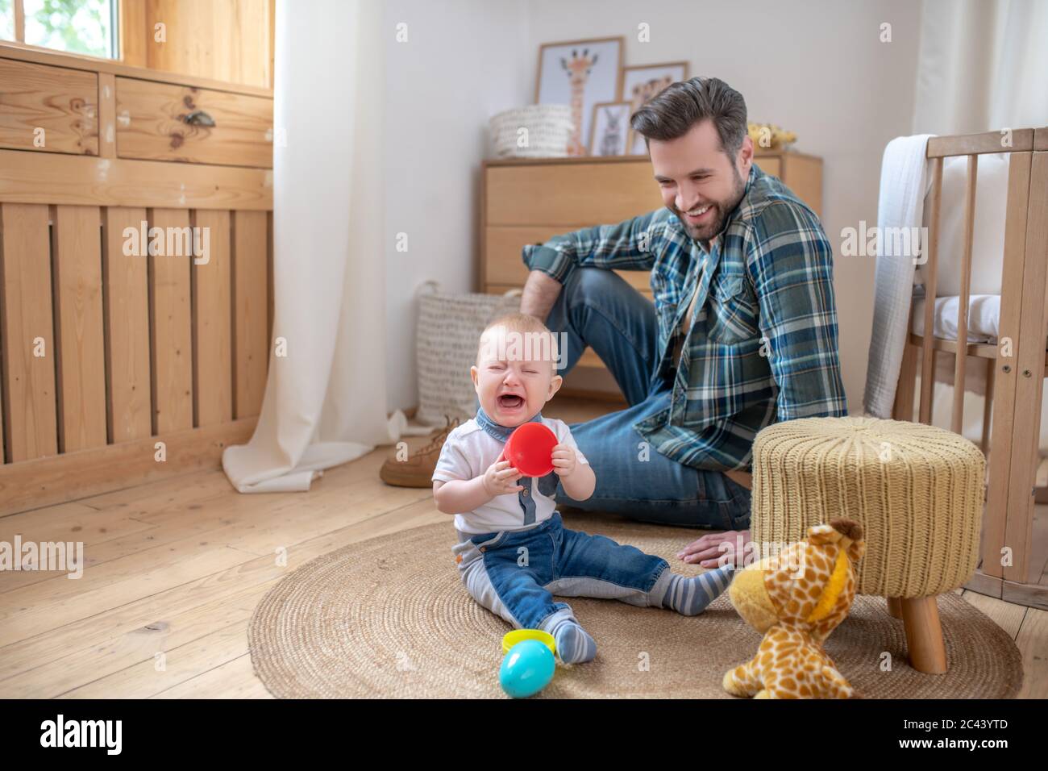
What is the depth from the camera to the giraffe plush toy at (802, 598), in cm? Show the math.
Edges: (816, 525), (815, 699)
Real span parallel to the image plane: about 21.4 cm
Span in the image = sqrt((816 - 815)^2 + (699 - 525)^2) = 174 px
Focal length: about 950 px
Distance from the camera = focal length * real span / span in the image = 950 * 21.4 / 174 = 116.8 cm
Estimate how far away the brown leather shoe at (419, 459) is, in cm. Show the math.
Edges: (379, 471), (457, 425)
Real span parallel to the image plane: about 20.8 cm
Span in the image = sqrt((457 - 379)^2 + (471 - 425)^2) = 91 px
Distance from the camera = focal length * real span / span in the image = 950 * 20.8 / 91 = 217.1 cm
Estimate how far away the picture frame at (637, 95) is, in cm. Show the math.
Edges: (643, 64), (643, 155)
Real span parallel to the image plane: about 30.1 cm
Span in the image = 155 - 64 = 91 px
Distance from the camera = focal length * real span / span in the image = 950 * 30.1 / 91 = 314.2 cm
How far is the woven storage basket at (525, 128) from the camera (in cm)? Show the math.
Edges: (487, 132), (572, 130)
Real span parallel to the image plane: about 27.5 cm
Span in the image = sqrt((572 - 487)^2 + (132 - 130)^2) = 85 px
Distance from the camera = focal length * real span / span in the image = 950 * 27.5 / 85 = 307.4 cm
